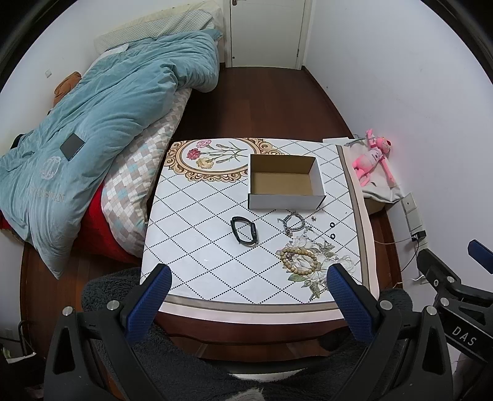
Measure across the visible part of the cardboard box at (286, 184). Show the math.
Physical span ≈ 14.0 cm
Edges: (286, 209), (287, 154)
Apparent span = √((287 − 286)² + (209 − 154)²) = 55 px
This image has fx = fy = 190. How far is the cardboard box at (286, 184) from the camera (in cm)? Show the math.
Distance = focal length × physical span / apparent span = 190 × 14.0 / 55 = 48.4 cm
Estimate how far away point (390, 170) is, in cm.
77.5
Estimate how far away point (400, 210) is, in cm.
74.8
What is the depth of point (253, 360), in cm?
63.1
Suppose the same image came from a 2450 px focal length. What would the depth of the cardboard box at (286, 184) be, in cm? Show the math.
Distance = focal length × physical span / apparent span = 2450 × 14.0 / 55 = 623.6 cm
